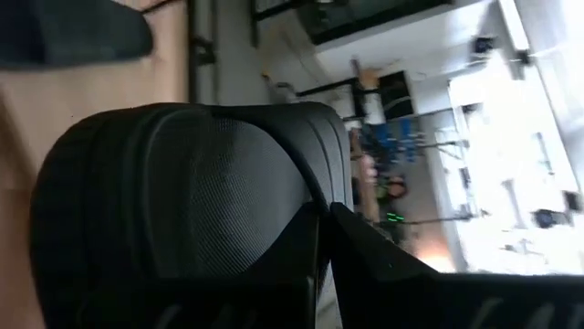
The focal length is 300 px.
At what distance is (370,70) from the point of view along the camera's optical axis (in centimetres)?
335.1

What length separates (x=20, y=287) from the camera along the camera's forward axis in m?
0.301

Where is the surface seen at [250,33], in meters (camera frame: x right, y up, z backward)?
(-0.521, 1.423, -3.189)

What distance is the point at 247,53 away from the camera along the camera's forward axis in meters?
3.024

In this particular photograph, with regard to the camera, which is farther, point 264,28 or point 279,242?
point 264,28

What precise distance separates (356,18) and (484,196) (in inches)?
147.01

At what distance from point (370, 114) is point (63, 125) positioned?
3.323 meters

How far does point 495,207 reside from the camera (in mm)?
4103

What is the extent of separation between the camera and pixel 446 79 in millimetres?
5162

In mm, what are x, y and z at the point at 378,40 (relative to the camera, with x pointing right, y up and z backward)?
(1452, 2262, -5367)

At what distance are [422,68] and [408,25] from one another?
803 mm

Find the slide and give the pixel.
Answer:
[182, 210]

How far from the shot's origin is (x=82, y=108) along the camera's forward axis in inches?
13.84

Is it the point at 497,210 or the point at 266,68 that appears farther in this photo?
the point at 497,210

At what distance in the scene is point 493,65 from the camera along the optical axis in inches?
188.90

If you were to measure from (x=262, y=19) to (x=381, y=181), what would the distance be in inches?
91.86

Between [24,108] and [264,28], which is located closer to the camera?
[24,108]

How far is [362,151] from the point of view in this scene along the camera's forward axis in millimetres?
3208
